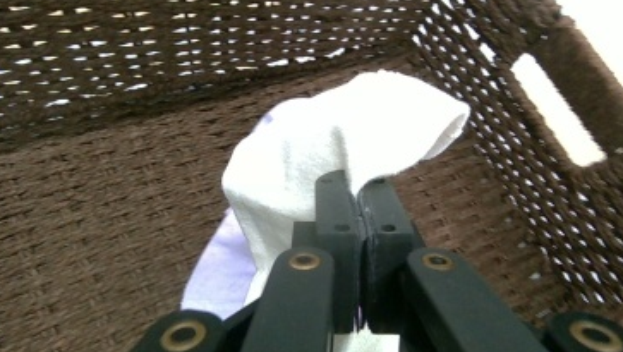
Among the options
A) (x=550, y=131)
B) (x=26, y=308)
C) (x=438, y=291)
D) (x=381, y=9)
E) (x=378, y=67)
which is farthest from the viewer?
(x=378, y=67)

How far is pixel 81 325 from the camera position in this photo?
0.678ft

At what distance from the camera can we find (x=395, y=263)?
78mm

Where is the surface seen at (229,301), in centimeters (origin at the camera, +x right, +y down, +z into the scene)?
(-4.9, 7.4, 22.0)

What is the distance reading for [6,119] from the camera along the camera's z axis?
0.767ft

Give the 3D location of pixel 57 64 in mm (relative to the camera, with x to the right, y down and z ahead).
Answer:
(-145, -64, 212)

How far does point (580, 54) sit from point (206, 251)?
0.801 feet

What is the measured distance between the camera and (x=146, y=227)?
0.233m

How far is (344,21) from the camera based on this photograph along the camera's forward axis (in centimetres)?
27.7

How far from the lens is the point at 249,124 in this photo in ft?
0.903

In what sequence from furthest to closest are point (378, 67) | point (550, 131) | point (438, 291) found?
point (378, 67), point (550, 131), point (438, 291)

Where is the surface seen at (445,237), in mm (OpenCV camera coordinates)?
(99, 46, 273)

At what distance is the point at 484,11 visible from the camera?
9.98 inches

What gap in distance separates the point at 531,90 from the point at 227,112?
0.717ft

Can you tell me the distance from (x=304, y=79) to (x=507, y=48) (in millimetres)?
146

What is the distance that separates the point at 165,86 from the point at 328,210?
0.223 meters

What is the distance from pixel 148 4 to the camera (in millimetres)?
198

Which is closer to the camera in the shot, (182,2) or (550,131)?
(182,2)

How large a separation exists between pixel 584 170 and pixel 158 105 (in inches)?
11.21

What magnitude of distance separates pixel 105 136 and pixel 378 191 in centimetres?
22.0

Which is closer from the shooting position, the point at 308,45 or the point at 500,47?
the point at 500,47

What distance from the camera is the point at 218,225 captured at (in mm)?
243

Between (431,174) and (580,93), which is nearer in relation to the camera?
(580,93)
